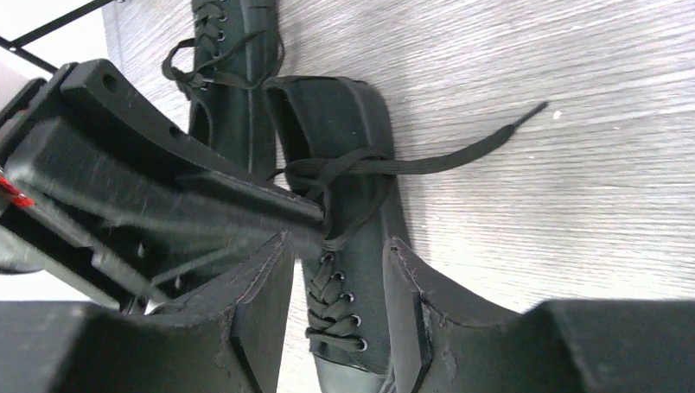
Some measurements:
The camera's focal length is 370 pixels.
Operator: Camera-to-pixel [561, 142] range? Reply in plain English.
Robot: The depth of pixel [561, 142] is 19.1 cm.
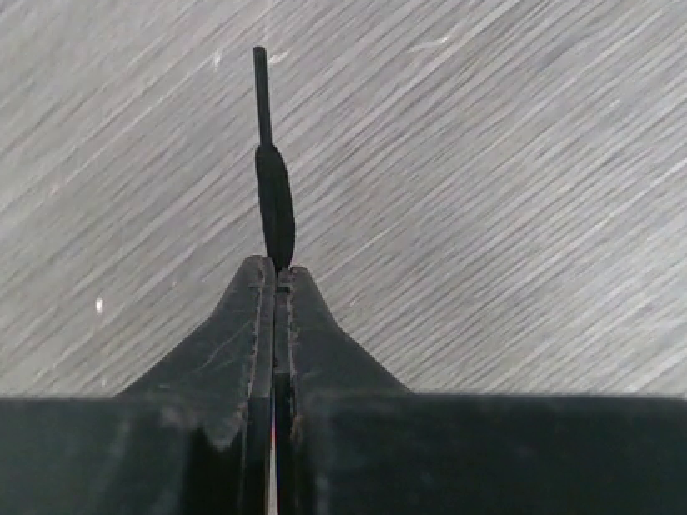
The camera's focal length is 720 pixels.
Operator: Camera-to-pixel [594, 185] range? Reply in plain English.
Robot: The depth of pixel [594, 185] is 20.5 cm.
